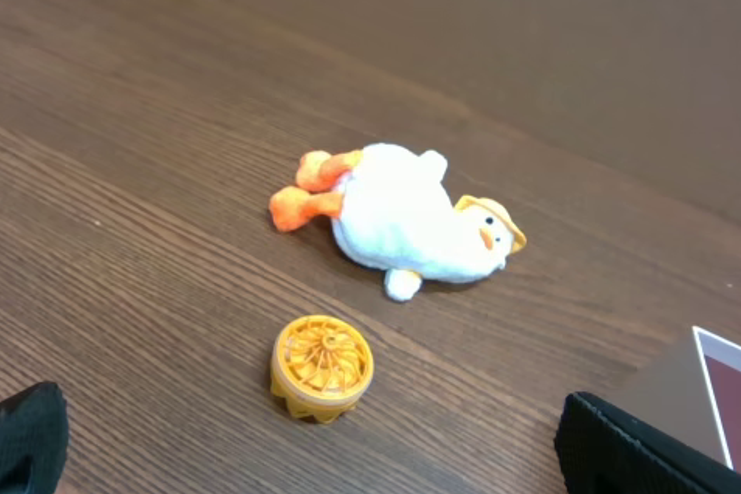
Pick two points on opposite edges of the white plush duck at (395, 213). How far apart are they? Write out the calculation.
Real size ≈ 15.1 cm
Endpoints: (303, 158), (492, 272)
Size in the image = √((492 - 303)² + (272 - 158)²) = 221 px
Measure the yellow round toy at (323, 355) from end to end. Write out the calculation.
Real size ≈ 5.3 cm
Endpoints: (323, 316), (323, 421)
Size in the image = 421 - 316 = 105 px
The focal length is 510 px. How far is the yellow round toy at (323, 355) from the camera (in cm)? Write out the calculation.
Depth = focal length · real size / size in the image = 510 · 5.3 / 105 = 25.7 cm
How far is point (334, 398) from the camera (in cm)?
23.8
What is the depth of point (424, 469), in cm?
24.8
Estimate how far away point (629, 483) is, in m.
0.074
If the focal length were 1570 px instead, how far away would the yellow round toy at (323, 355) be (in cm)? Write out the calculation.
Depth = focal length · real size / size in the image = 1570 · 5.3 / 105 = 79.2 cm
